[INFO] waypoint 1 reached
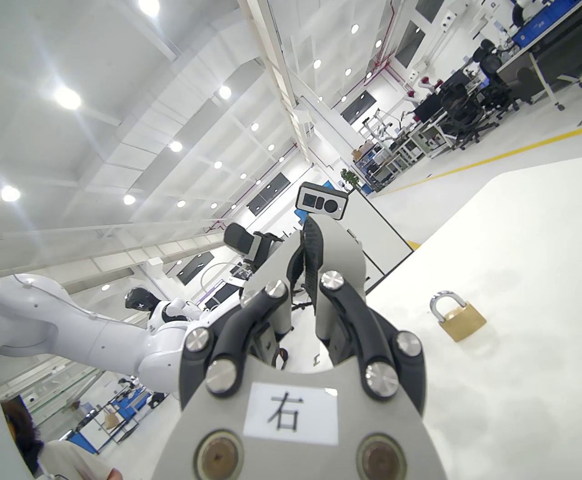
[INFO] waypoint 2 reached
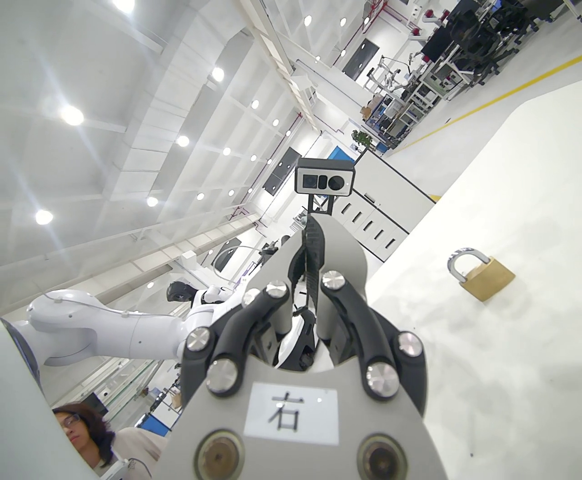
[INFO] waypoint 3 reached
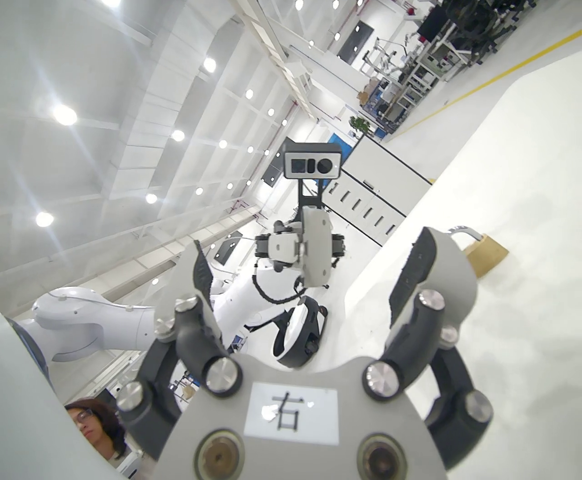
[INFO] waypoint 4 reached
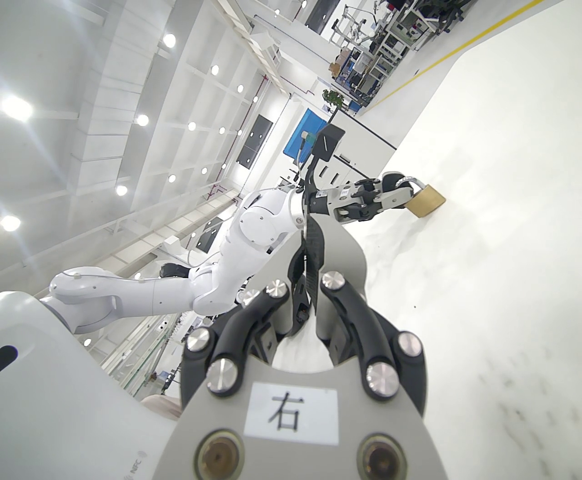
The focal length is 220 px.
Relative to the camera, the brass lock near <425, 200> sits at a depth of 303 millimetres.
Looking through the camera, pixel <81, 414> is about 252 millimetres away.
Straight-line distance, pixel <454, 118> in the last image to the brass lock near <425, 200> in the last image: 195 millimetres.
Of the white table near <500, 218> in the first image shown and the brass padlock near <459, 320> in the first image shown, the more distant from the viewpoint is the white table.
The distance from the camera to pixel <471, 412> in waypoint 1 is 183 millimetres.
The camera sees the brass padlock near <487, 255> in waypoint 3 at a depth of 221 millimetres.
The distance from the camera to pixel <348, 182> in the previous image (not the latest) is 1972 millimetres.
